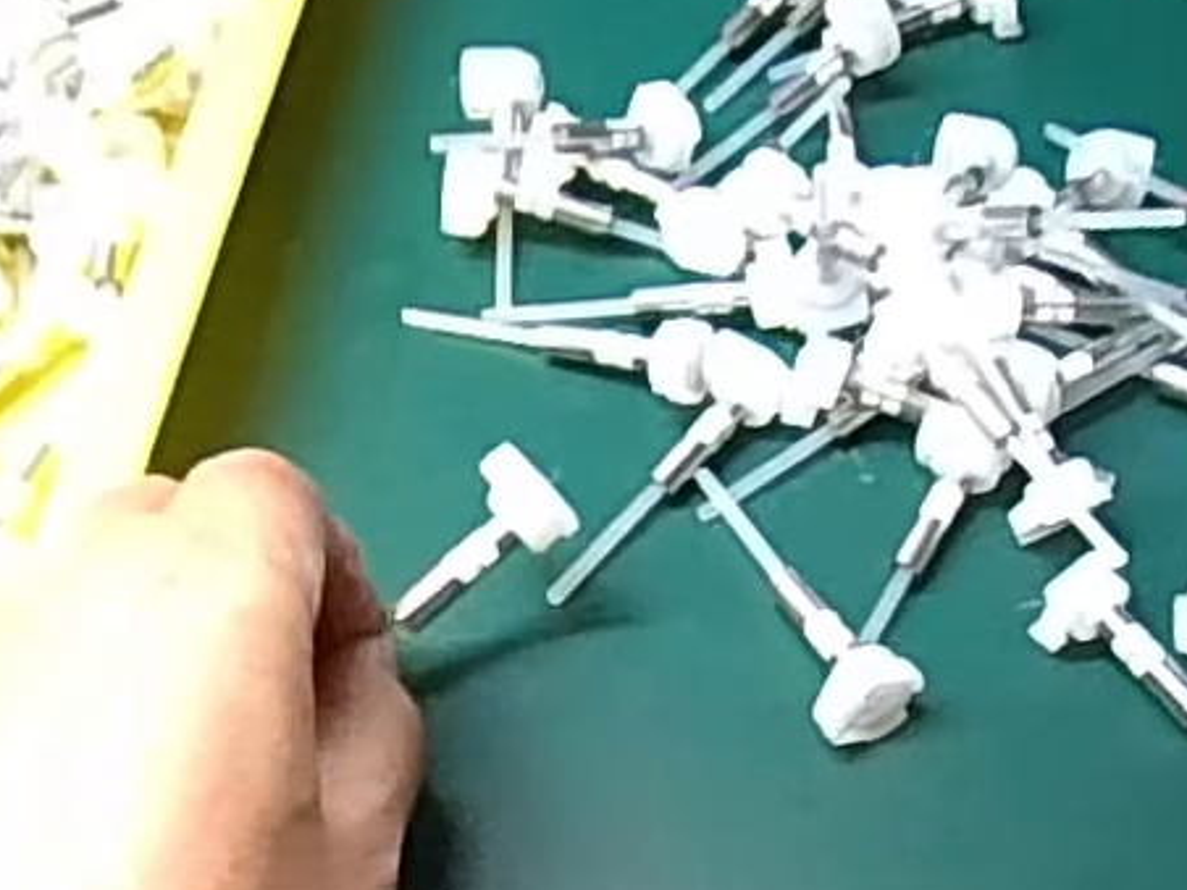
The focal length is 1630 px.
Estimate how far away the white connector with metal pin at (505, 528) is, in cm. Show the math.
Endpoints: (391, 618), (573, 508)
True size ≈ 3.7 cm
Size in the image = √((573 - 391)² + (618 - 508)²) = 213 px
Depth = focal length × true size / size in the image = 1630 × 3.7 / 213 = 28.3 cm
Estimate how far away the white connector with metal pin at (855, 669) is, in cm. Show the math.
Endpoints: (692, 476), (922, 695)
True size ≈ 5.9 cm
Size in the image = √((922 - 692)² + (695 - 476)²) = 318 px
Depth = focal length × true size / size in the image = 1630 × 5.9 / 318 = 30.2 cm
